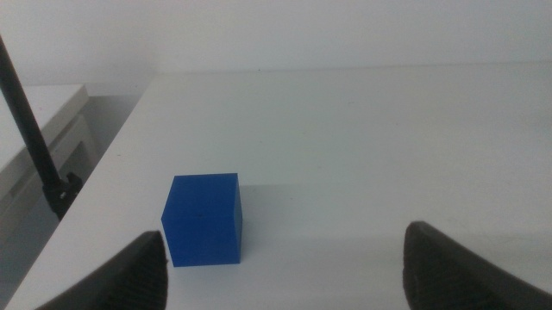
the depth at pixel column 199, row 53? -> 23.6 inches
Which of these two is further from the camera: pixel column 21, row 35, pixel column 335, row 129? -> pixel column 21, row 35
Tell me the distance between pixel column 499, row 216 and pixel column 199, row 53. -> 17.9 inches
Hey, which is nearer the camera, pixel column 530, row 40 or pixel column 26, row 282? -> pixel column 26, row 282
Please give distance of pixel column 100, row 15 from pixel column 21, row 35. -> 5.1 inches
